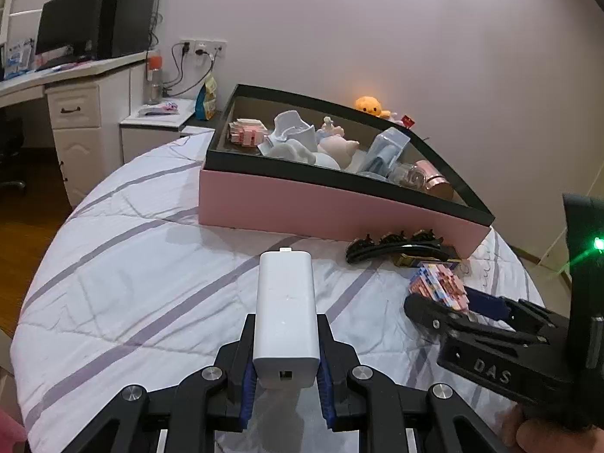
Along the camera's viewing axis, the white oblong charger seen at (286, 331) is 3.5 inches out.
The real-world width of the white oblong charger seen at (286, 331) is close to 0.9 inches.
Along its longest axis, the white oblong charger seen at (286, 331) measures 2.3 inches.
